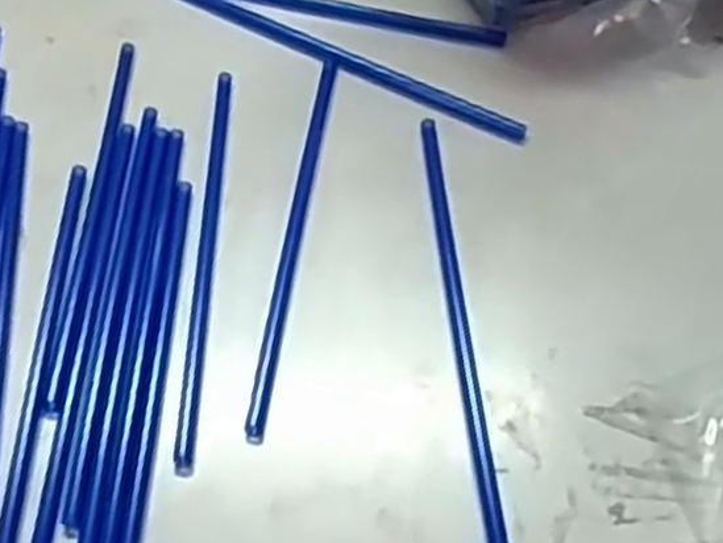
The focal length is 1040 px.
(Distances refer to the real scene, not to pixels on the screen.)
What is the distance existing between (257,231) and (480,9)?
8.45 inches

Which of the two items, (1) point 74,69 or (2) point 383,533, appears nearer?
(2) point 383,533

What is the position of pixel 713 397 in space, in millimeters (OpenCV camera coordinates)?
(155, 55, 470)

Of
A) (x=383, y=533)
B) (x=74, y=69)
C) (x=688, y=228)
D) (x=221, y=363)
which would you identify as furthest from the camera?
(x=74, y=69)

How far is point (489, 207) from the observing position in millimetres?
547

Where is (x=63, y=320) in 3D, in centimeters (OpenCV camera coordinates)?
(-14.4, 2.4, 49.3)

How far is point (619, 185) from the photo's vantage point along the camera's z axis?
1.853 ft

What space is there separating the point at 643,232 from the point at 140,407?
27.1 centimetres

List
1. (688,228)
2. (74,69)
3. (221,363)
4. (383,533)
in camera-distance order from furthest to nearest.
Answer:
(74,69)
(688,228)
(221,363)
(383,533)

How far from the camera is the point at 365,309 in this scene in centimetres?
50.7

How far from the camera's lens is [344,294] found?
1.679 feet

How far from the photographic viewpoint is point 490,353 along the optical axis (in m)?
0.494

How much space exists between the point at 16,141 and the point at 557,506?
34.7 centimetres

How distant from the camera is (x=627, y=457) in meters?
0.461

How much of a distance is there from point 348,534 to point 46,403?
5.87 inches

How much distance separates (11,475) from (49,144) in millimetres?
203

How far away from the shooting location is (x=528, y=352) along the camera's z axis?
500 millimetres

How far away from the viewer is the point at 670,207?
1.827ft

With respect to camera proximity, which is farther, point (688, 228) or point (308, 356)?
point (688, 228)

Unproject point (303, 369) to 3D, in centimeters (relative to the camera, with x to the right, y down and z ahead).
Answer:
(-2.7, 4.6, 48.6)

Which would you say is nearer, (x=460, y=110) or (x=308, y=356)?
(x=308, y=356)

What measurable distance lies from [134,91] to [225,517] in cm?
27.1

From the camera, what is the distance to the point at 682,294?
522 millimetres
